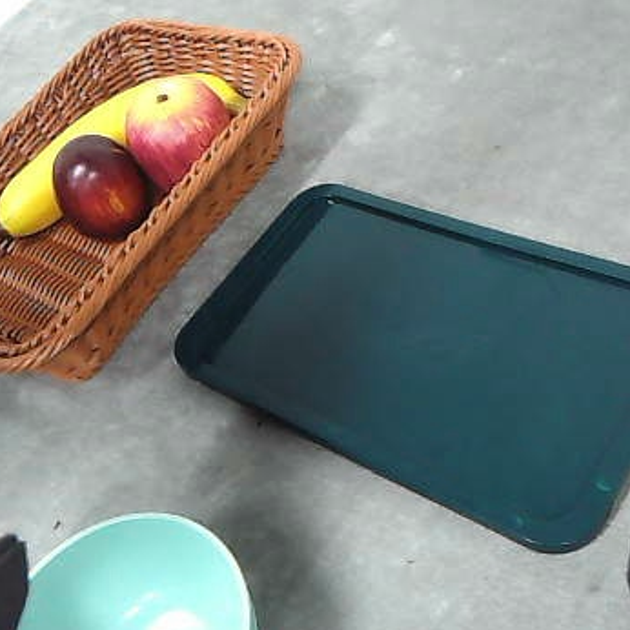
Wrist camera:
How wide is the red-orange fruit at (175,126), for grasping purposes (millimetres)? About 67 millimetres
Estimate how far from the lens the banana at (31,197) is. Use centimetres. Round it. About 56 centimetres
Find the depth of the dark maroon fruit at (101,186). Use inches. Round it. About 21 inches
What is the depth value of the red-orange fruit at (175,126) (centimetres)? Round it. About 52 centimetres
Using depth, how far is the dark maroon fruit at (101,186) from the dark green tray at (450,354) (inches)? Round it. About 10 inches
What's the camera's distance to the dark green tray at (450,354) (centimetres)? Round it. About 44 centimetres
